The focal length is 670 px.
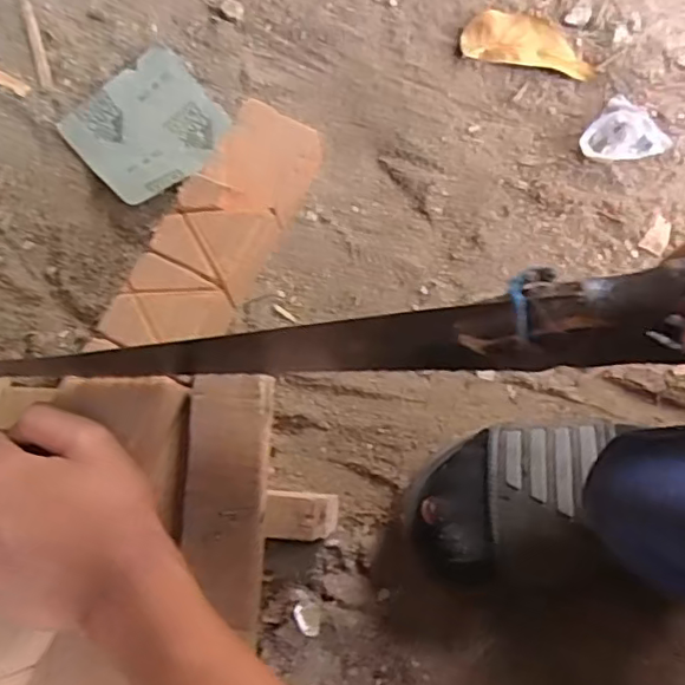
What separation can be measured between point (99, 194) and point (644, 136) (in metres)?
0.428

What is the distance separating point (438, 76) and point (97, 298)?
0.327 m

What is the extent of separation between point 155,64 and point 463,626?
1.626 feet

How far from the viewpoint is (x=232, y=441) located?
366 mm

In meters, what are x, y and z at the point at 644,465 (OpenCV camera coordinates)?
(0.112, 0.046, 0.249)

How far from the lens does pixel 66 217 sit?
54.0 centimetres

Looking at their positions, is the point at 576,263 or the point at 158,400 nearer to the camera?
the point at 158,400

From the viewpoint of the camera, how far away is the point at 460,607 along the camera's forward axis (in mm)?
447

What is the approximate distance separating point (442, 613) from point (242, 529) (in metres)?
0.172

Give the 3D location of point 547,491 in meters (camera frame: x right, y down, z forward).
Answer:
(0.125, 0.091, 0.409)

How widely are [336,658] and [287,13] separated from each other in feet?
1.667

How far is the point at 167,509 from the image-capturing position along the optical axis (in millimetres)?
361

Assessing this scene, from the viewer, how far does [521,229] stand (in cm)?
51.6

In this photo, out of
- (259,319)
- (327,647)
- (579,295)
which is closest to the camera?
(579,295)

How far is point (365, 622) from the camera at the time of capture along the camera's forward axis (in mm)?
462

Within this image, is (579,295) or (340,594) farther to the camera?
(340,594)

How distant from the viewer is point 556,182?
51.8 centimetres

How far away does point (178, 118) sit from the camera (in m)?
0.557

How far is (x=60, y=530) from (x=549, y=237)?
0.392 meters

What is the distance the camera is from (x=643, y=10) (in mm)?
549

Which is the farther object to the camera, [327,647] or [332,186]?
[332,186]

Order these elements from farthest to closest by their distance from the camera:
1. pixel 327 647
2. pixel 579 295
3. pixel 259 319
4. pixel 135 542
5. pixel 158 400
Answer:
pixel 259 319 > pixel 327 647 > pixel 158 400 > pixel 135 542 > pixel 579 295

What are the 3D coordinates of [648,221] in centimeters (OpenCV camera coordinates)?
(23.4, -9.2, 51.1)
